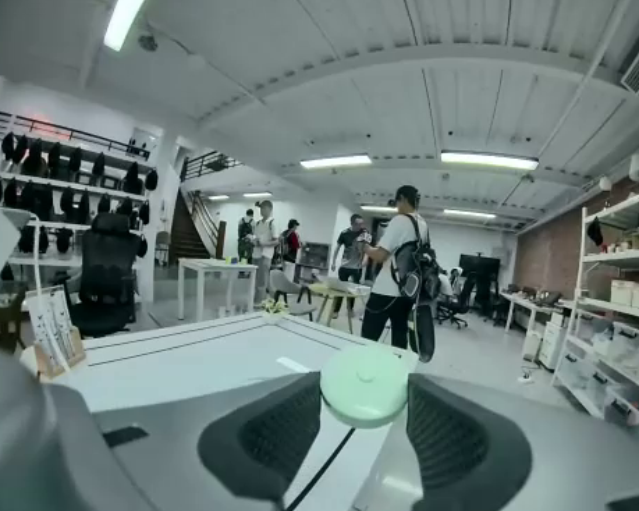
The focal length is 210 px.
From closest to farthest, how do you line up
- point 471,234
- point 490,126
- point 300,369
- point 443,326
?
point 300,369, point 490,126, point 443,326, point 471,234

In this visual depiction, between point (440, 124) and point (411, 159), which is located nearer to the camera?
point (440, 124)

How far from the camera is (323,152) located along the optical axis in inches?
149.21

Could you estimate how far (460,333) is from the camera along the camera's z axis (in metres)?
3.132

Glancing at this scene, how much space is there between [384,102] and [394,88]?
269 mm

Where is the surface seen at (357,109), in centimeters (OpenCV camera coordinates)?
(40.6, -187.7, 238.4)

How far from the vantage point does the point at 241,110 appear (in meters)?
2.495

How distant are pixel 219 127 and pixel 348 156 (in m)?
2.336

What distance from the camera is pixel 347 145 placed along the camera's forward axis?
3.359m

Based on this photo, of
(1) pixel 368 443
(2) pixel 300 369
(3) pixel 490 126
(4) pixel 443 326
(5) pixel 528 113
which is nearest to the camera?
(1) pixel 368 443

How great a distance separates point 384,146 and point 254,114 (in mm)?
2073

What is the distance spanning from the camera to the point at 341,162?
10.202ft

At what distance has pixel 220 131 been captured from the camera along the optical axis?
3.455 m

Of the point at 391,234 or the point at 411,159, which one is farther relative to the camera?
the point at 411,159

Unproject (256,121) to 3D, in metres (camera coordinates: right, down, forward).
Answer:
(-1.042, -2.081, 3.062)

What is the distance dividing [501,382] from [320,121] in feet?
13.345

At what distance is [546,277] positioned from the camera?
263.9cm

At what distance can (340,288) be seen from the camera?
1.951 m

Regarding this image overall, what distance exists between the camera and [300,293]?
2502mm

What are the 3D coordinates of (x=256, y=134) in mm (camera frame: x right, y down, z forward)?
(-1150, -2104, 3476)

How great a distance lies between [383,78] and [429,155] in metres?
1.696

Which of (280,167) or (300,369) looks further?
(280,167)

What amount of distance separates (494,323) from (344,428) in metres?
5.596
